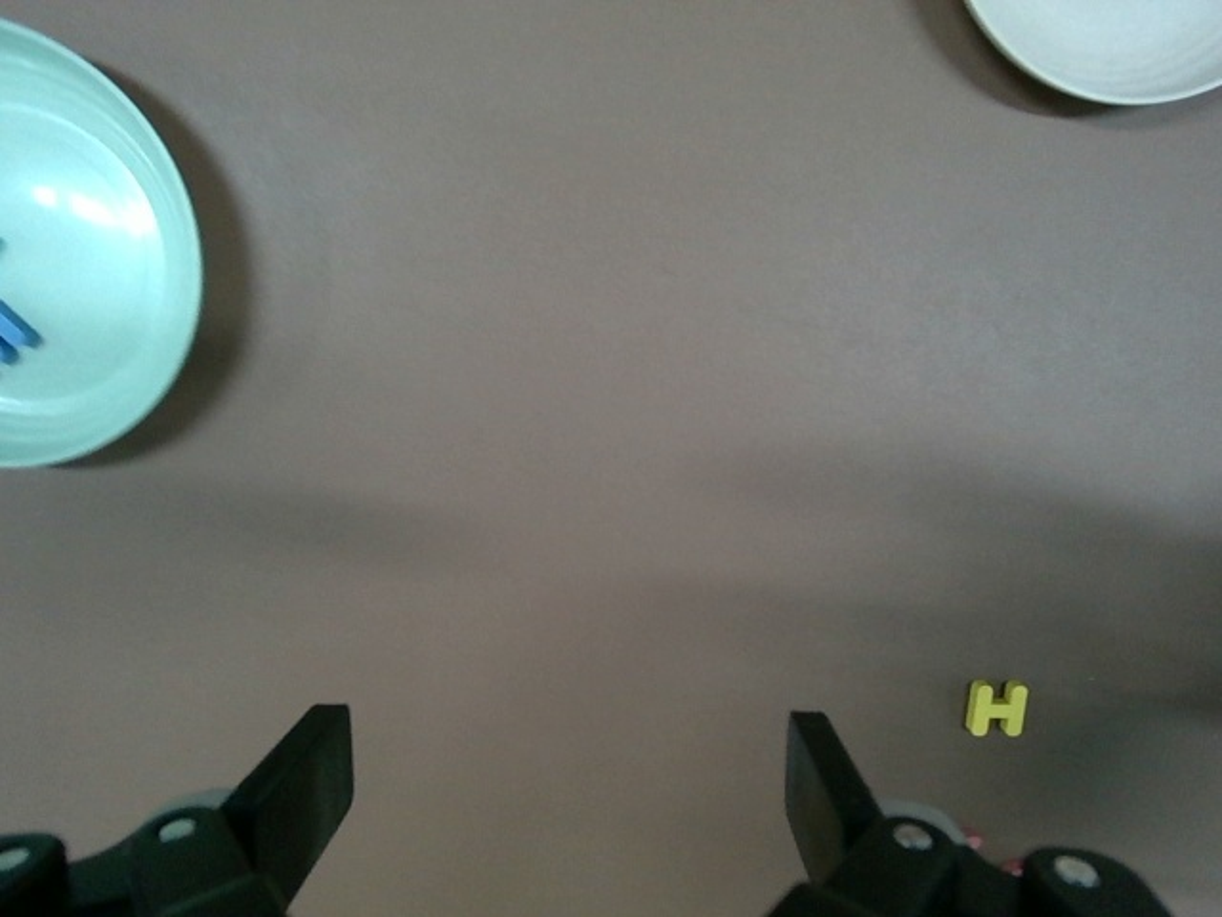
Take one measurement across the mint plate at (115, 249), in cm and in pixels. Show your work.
Actual size ~ 16.6 cm
Edge pixels: (101, 73), (101, 447)
Size in pixels = 447 - 73 = 374 px
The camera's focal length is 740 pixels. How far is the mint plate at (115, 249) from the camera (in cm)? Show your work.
Depth = focal length * actual size / size in pixels = 740 * 16.6 / 374 = 32.8 cm
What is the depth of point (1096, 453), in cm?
40.1
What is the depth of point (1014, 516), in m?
0.41
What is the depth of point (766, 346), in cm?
38.3
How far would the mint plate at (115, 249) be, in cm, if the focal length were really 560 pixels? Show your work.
Depth = focal length * actual size / size in pixels = 560 * 16.6 / 374 = 24.9 cm
